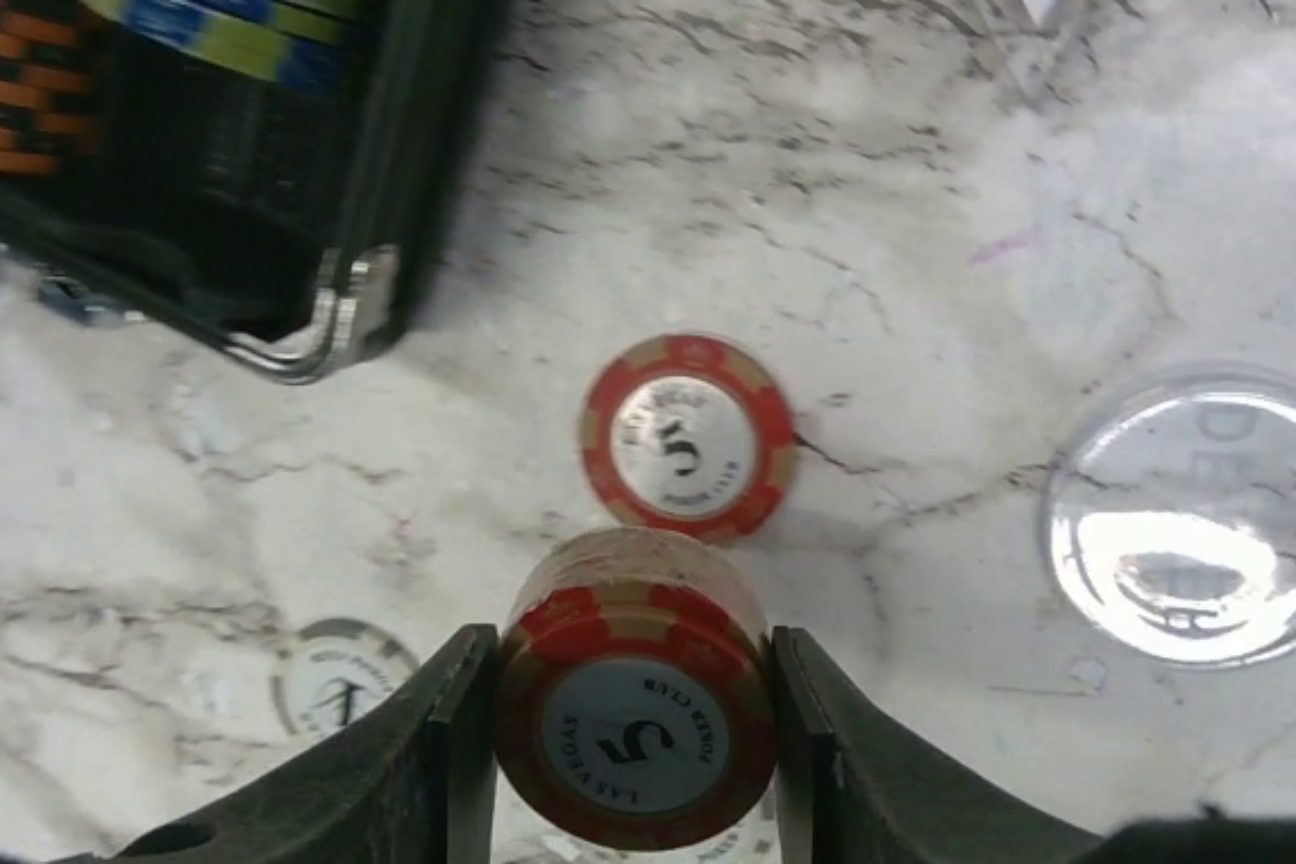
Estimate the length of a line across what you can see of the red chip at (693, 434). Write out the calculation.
Real span ≈ 4.0 cm
Opposite edges: (583, 410), (796, 458)
Span in pixels = √((796 − 583)² + (458 − 410)²) = 218 px
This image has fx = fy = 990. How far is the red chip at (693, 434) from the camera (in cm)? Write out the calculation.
Distance = focal length × real span / span in pixels = 990 × 4.0 / 218 = 18.2 cm
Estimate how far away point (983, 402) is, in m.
0.165
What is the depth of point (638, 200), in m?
0.168
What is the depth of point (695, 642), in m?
0.127
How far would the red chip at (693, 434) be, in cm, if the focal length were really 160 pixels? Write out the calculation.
Distance = focal length × real span / span in pixels = 160 × 4.0 / 218 = 2.9 cm
